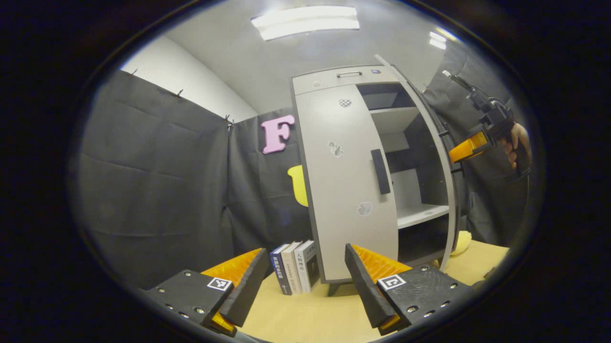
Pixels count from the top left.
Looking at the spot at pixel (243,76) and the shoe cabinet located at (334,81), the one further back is the spot at pixel (243,76).
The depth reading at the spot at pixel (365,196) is 42.7 centimetres.
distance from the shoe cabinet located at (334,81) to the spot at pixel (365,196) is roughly 53.4 centimetres
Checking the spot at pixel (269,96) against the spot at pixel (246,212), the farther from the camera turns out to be the spot at pixel (269,96).
